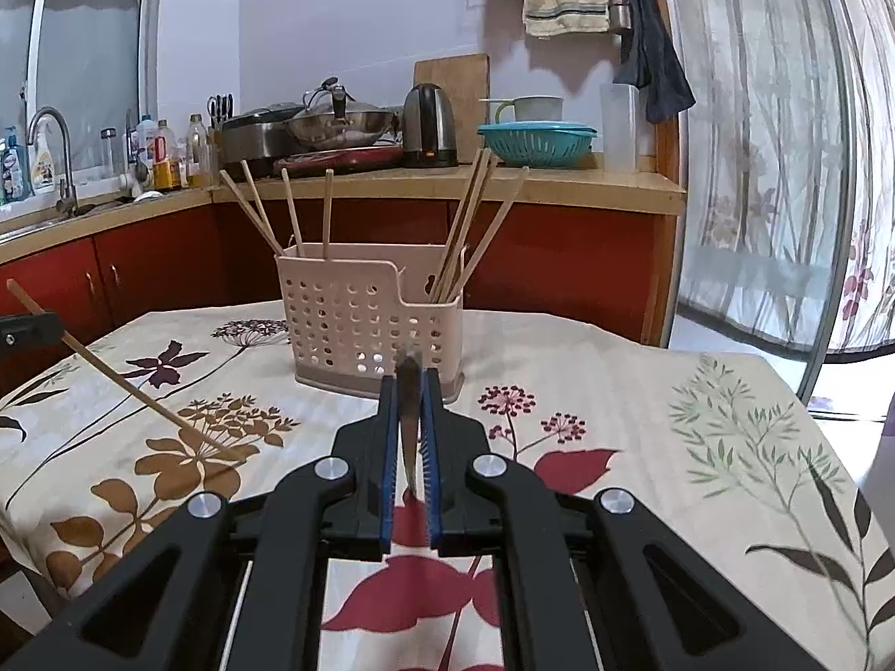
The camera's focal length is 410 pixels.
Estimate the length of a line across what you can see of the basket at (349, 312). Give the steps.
Physical size ≈ 15.8 cm
Edges: (368, 396), (371, 244)
Size in the image = √((371 − 368)² + (396 − 244)²) = 152 px
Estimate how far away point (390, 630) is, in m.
0.17
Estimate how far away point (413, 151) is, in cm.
103.5
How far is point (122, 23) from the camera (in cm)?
121.8
